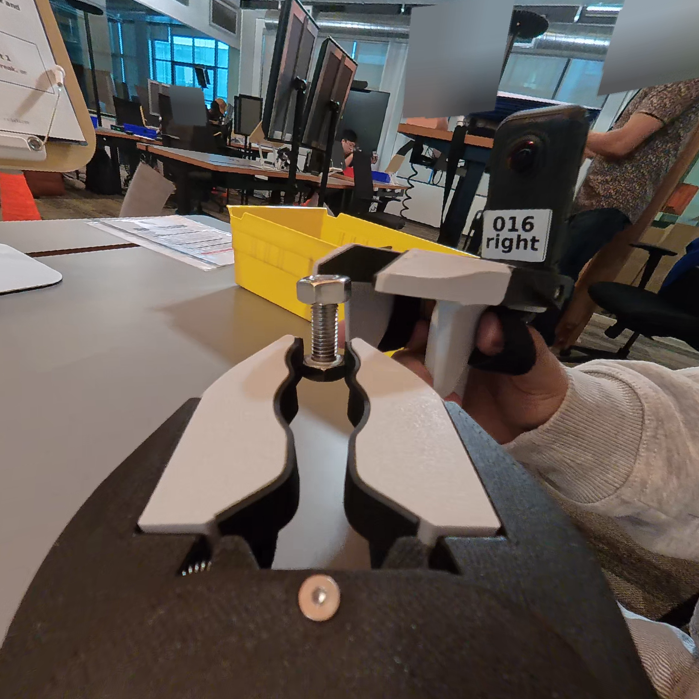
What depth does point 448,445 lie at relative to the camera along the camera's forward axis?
0.263 feet

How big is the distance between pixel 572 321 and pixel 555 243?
2679 millimetres

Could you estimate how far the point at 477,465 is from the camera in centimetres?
7.6

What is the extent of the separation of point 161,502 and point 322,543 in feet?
0.486

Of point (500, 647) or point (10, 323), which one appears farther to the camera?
point (10, 323)

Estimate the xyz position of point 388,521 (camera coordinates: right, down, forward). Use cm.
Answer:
(0.7, 3.4, 6.7)

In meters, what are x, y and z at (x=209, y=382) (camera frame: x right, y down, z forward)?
(-0.122, 0.029, 0.285)

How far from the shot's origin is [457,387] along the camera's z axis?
0.673ft

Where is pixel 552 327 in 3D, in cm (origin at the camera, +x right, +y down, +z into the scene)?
(120.1, -12.4, 218.2)

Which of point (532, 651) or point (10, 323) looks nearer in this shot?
point (532, 651)

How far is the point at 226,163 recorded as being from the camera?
2.298 meters

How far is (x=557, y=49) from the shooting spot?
5060mm

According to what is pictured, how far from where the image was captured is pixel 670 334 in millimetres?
1918

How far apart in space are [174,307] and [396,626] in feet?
1.362

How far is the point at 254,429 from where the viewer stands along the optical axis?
82 millimetres

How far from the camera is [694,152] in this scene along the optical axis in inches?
82.55

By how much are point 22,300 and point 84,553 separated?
0.407 m

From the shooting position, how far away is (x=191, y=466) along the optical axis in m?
0.071

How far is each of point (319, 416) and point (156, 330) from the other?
0.643 ft

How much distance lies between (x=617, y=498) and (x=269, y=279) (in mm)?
395
